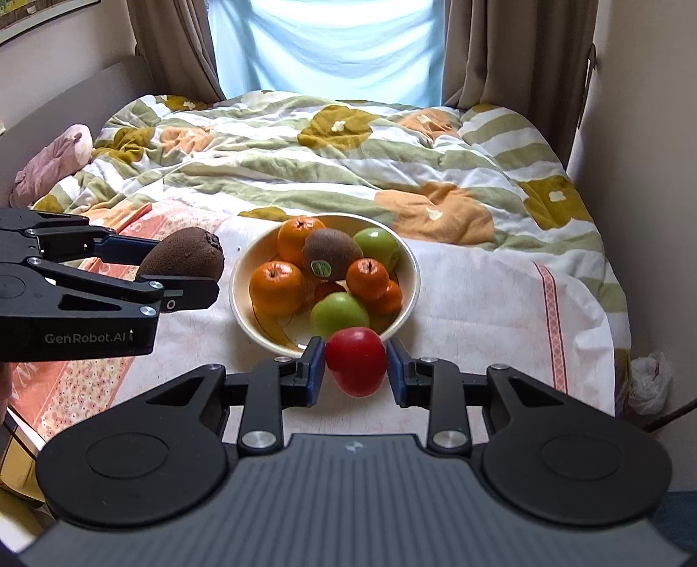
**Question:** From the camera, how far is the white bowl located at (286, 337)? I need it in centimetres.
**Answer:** 32 cm

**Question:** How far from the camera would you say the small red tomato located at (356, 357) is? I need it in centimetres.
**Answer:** 13 cm

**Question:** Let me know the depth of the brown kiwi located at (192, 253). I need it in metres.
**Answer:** 0.17 m

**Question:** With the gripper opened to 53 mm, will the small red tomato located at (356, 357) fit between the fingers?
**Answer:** Yes

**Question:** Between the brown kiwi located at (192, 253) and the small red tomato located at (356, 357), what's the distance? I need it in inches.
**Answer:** 4 in

